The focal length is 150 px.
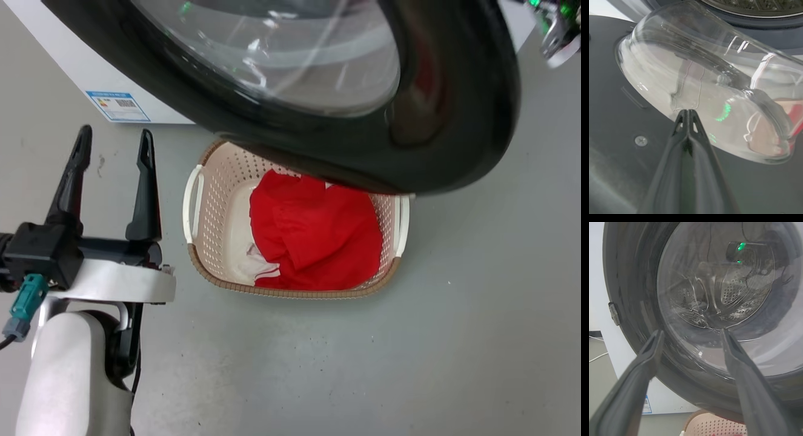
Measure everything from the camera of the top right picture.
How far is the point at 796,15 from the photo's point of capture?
0.299 metres

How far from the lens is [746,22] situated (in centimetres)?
37.5

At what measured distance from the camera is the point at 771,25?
33.9cm

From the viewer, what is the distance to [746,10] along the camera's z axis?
0.385m

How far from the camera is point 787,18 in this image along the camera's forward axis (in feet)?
1.037
